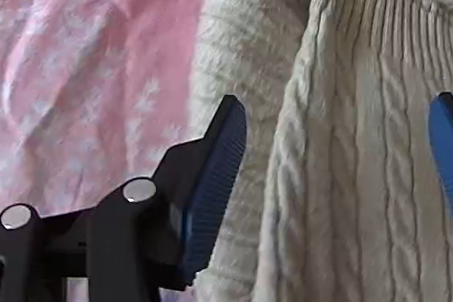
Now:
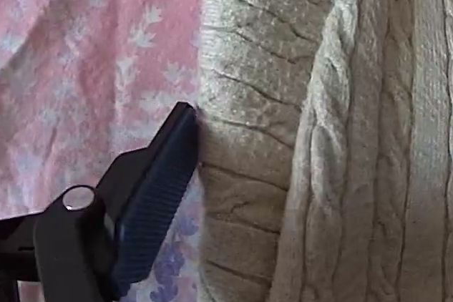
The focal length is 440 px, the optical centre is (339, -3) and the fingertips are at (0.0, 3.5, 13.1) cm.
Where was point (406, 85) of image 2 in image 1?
[351, 133]
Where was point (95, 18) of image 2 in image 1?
[107, 88]
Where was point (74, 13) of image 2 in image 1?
[90, 84]
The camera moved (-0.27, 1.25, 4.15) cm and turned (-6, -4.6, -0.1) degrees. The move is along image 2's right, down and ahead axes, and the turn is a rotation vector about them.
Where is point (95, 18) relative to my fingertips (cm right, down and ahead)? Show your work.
In image 1: (107, 88)
Lens distortion: large, but it mostly cancels out here
With the camera's turn undone = (107, 88) rotated by (6, 4.6, 0.1) degrees = (153, 38)
Disparity in x = 153 - 95 = 58 px
Pixels from centre = 153 - 339 = -186 px
Depth = (focal length × move right - pixels from centre × move ahead) / disparity = (440 × (-0.27) - (-186) × 4.15) / 58 = (-118.8 - (-771.9)) / 58 = 653.1 / 58 = 11.3 cm
Right of the camera ≈ -7.1 cm
Down from the camera ≈ 0.6 cm
From the fingertips = (right, down, depth) - fingertips = (-7.1, 0.6, 11.3) - (0.0, 3.5, 13.1) = (-7.1, -2.9, -1.8) cm
Is that point where the fingertips would close? no
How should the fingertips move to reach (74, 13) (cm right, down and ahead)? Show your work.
In image 1: (90, 84)
Lens distortion: large, but it mostly cancels out here
With the camera's turn undone = (90, 84) rotated by (6, 4.6, 0.1) degrees = (138, 34)
Disparity in x = 138 - 74 = 64 px
Pixels from centre = 138 - 339 = -201 px
Depth = (focal length × move right - pixels from centre × move ahead) / disparity = (440 × (-0.27) - (-201) × 4.15) / 64 = (-118.8 - (-834.15)) / 64 = 715.35 / 64 = 11.2 cm
Right of the camera ≈ -7.8 cm
Down from the camera ≈ 0.5 cm
From the fingertips = (right, down, depth) - fingertips = (-7.8, 0.5, 11.2) - (0.0, 3.5, 13.1) = (-7.8, -3.0, -1.9) cm
Is that point where the fingertips would close? no
